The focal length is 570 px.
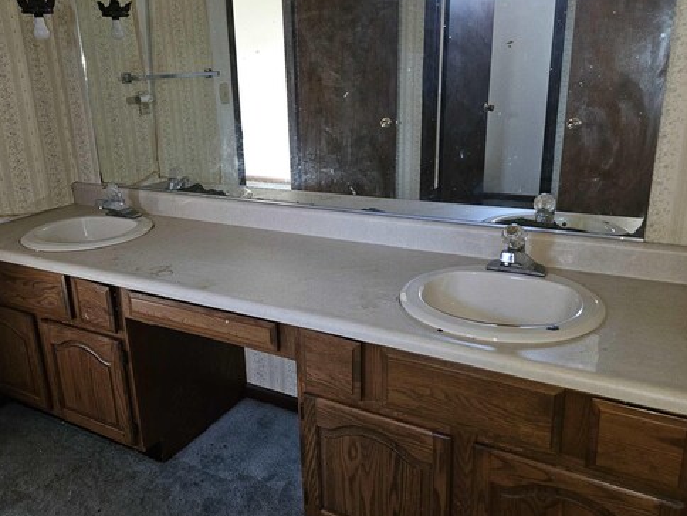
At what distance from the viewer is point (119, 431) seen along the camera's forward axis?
1.87 meters

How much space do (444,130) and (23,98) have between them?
5.35 feet

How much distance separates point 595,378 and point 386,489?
23.7 inches

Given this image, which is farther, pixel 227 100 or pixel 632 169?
pixel 227 100

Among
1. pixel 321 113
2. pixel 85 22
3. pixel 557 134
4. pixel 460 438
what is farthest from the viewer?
pixel 85 22

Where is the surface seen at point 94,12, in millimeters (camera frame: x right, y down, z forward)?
(-991, -977, 2154)

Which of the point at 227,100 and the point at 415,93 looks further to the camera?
the point at 227,100

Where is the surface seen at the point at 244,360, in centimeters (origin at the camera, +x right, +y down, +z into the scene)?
(-41, 42, 233)

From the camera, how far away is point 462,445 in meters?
1.26

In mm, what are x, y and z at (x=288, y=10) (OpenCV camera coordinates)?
(-176, -792, 1776)

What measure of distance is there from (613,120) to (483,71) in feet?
1.15

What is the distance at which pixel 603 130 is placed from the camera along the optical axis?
4.74ft

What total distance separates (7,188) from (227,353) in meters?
1.07

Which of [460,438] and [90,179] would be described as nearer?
[460,438]

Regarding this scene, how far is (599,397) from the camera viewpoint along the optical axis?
1072mm

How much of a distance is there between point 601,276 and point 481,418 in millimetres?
543

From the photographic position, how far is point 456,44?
156 cm

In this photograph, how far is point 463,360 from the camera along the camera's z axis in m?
1.16

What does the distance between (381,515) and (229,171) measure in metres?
1.24

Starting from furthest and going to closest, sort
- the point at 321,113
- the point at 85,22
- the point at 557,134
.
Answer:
1. the point at 85,22
2. the point at 321,113
3. the point at 557,134

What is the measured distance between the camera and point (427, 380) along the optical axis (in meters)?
1.24

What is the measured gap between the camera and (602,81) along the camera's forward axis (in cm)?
142

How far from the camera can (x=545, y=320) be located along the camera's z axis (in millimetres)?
1415
